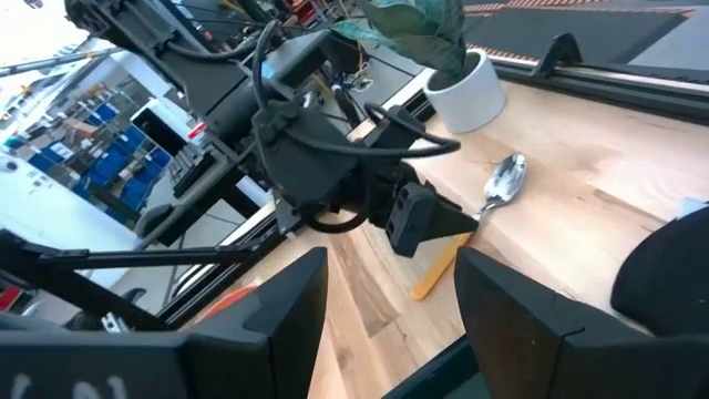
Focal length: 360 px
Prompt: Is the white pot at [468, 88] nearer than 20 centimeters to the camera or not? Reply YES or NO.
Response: NO

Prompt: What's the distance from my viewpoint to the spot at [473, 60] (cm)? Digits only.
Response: 50.1

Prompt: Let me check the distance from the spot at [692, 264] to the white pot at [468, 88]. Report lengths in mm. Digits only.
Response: 316

